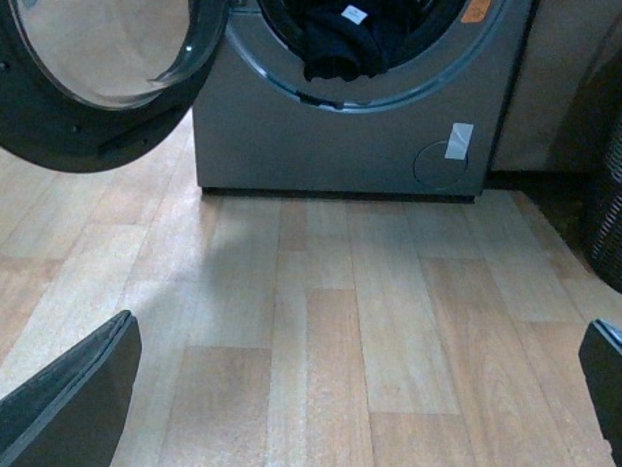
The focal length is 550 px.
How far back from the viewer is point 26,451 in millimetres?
68

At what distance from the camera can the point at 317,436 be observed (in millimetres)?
712

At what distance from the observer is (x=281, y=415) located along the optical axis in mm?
734

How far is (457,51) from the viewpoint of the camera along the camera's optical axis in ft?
3.353

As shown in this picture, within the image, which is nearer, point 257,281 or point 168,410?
point 168,410

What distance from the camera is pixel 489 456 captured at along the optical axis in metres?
0.700

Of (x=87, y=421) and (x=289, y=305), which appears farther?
(x=289, y=305)

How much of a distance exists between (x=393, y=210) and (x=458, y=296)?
30.6 cm

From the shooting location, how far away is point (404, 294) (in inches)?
38.14

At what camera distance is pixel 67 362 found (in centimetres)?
8.4

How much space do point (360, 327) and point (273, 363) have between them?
0.541 feet

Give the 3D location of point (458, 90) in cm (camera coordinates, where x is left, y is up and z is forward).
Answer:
(-29.1, 28.0, 107.0)

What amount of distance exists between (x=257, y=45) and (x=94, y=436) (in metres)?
0.993

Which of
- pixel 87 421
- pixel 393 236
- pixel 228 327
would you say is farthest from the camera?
pixel 393 236

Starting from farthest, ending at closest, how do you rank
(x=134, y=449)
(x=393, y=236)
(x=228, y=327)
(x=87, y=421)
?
1. (x=393, y=236)
2. (x=228, y=327)
3. (x=134, y=449)
4. (x=87, y=421)

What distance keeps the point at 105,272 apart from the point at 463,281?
0.648 metres

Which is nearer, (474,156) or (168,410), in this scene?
(168,410)

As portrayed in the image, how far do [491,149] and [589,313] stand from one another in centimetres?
40.1

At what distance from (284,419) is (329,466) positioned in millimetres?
89

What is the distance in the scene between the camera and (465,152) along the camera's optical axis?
1154mm

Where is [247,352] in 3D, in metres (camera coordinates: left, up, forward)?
(0.096, -0.181, 0.825)

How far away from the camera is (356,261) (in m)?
1.044

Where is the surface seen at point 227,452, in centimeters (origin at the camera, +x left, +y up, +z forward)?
(10.6, -27.5, 68.2)
